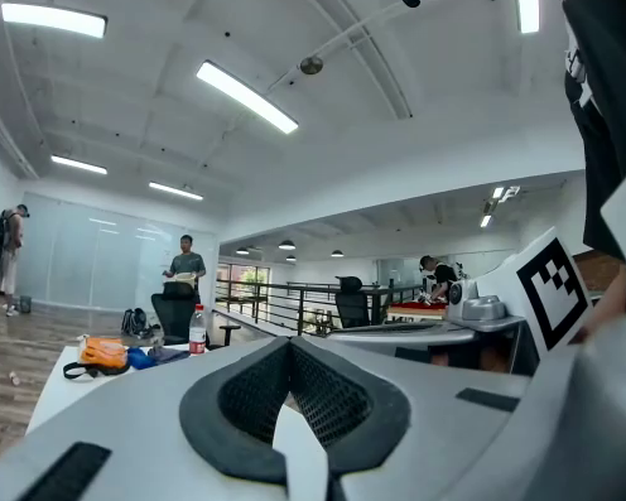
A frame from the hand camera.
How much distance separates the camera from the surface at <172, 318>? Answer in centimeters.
About 140.8 cm
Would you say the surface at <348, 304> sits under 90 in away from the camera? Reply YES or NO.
YES
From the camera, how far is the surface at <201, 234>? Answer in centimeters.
About 500.8 cm
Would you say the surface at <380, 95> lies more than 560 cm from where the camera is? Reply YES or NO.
NO
